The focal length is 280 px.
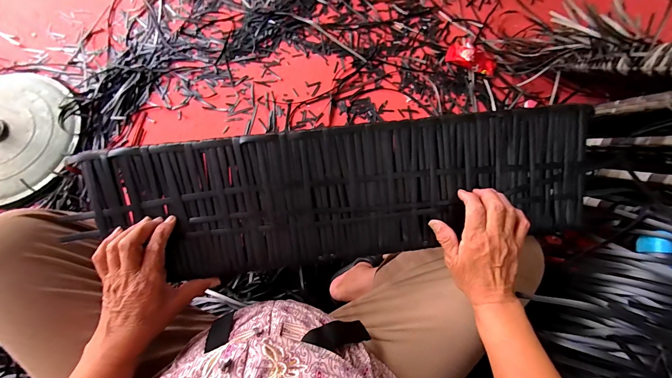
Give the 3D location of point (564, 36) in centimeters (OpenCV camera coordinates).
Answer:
(72.7, -48.7, 90.6)

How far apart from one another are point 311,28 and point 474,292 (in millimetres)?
1062

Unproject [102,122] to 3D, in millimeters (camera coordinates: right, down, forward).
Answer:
(-758, -215, 926)

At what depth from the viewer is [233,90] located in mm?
1000

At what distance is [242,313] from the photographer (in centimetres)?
38.8

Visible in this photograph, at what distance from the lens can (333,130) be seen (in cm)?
37.5

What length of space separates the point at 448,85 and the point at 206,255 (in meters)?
0.987

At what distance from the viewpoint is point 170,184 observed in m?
0.369

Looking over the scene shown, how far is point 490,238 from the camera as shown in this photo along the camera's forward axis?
0.355 metres

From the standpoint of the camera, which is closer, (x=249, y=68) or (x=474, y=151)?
(x=474, y=151)

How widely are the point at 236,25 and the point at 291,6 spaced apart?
0.222 metres

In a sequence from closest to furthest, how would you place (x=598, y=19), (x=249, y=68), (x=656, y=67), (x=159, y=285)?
(x=159, y=285), (x=656, y=67), (x=598, y=19), (x=249, y=68)

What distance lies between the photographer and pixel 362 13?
1111mm

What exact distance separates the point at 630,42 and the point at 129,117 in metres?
1.453

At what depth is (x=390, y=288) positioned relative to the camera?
1.553ft

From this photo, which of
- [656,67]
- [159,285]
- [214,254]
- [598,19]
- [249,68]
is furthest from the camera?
[249,68]

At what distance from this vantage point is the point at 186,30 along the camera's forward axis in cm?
105.6

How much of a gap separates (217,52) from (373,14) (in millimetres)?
612

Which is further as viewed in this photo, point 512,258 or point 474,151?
point 474,151

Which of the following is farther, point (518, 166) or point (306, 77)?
point (306, 77)

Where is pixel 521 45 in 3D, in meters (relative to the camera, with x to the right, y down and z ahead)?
(0.676, -0.521, 1.037)

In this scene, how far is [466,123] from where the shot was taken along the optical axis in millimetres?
393

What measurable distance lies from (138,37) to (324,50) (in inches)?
27.11
